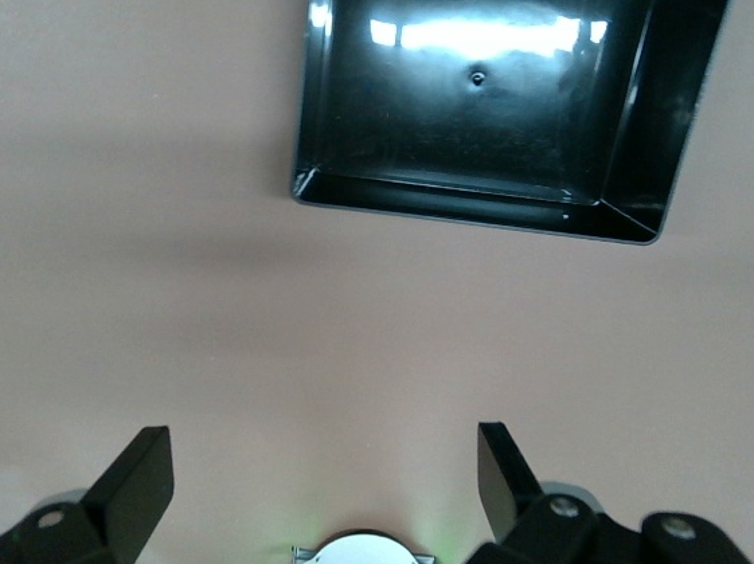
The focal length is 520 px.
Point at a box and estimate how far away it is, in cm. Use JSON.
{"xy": [518, 73], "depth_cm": 50.2}
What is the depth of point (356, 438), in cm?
62.8
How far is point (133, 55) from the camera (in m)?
0.496
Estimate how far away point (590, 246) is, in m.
0.556
